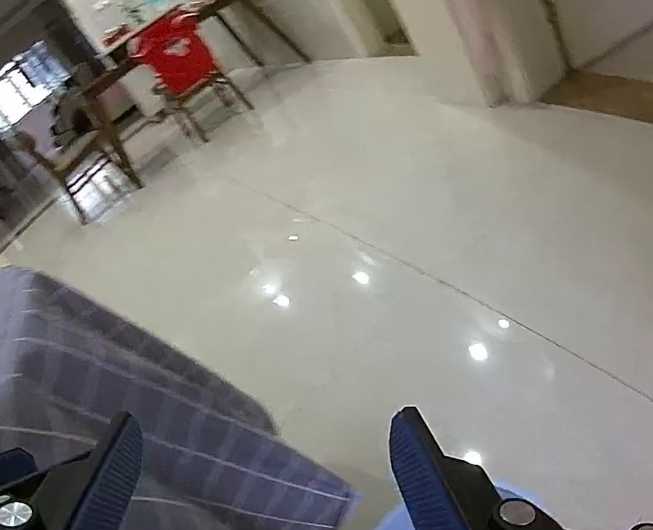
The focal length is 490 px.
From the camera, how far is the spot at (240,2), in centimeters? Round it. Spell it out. two hundred ninety-nine centimetres
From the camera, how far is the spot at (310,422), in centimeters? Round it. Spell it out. one hundred centimetres
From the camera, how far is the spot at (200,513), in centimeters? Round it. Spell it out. thirty centimetres
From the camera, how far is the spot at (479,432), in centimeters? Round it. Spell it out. eighty-two centimetres
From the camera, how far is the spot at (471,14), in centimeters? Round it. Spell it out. one hundred thirty-two centimetres
